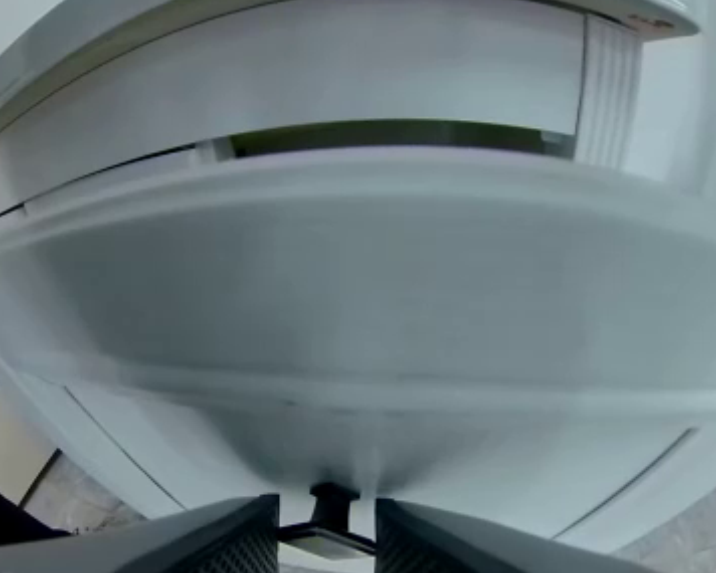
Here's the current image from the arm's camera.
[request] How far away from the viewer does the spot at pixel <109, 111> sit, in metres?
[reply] I'd estimate 0.186 metres.
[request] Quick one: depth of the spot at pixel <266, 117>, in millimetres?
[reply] I'd say 187 millimetres.
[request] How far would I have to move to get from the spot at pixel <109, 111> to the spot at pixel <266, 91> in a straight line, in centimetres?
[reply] Somewhere around 13.4 centimetres.
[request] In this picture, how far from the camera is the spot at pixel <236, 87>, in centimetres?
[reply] It's 17.7 centimetres away.
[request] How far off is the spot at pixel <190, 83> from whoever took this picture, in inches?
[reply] The camera is 6.9 inches from the spot at pixel <190, 83>.
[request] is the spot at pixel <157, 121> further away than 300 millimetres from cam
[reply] no
